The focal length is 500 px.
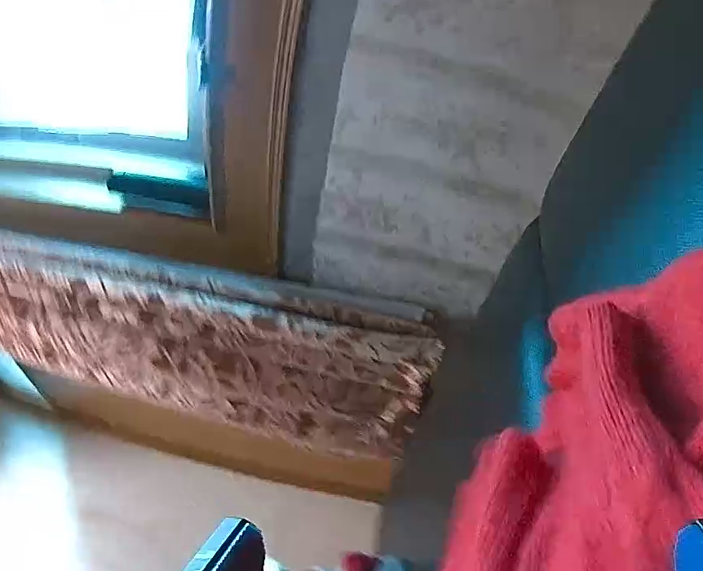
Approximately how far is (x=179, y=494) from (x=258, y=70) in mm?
1488

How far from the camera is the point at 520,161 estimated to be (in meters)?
0.66

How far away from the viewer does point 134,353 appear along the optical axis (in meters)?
0.95

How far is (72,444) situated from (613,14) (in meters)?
2.03

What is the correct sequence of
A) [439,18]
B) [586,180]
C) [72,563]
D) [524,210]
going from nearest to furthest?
[586,180] < [439,18] < [524,210] < [72,563]

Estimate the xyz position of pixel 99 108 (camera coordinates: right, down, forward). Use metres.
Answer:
(-0.469, -0.330, 0.800)

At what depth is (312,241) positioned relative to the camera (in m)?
0.84

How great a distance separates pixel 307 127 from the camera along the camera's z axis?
0.69 metres

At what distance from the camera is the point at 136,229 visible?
0.92 metres

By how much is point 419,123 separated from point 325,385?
490 mm

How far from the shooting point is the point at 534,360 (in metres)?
0.38

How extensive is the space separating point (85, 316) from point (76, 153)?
0.32 metres

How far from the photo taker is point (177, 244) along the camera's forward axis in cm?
92.0

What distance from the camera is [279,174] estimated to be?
758 millimetres

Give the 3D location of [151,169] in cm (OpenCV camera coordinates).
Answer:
(-37.4, -22.1, 86.6)

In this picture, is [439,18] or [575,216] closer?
[575,216]

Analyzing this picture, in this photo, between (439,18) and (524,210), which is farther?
(524,210)

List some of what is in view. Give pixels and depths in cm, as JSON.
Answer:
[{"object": "patterned ledge", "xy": [143, 340], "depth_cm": 92.5}]
